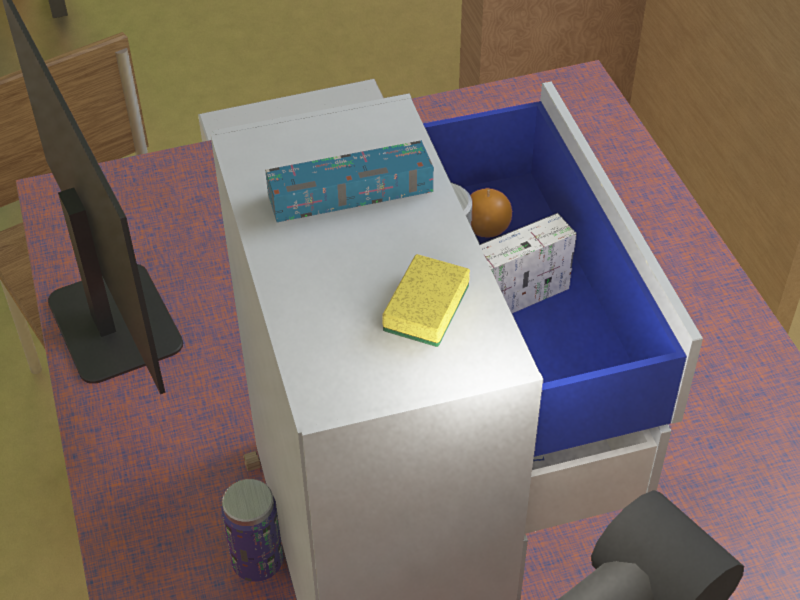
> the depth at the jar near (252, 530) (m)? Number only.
1.70
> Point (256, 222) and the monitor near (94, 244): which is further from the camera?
monitor near (94, 244)
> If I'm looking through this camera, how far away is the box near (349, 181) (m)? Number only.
1.39
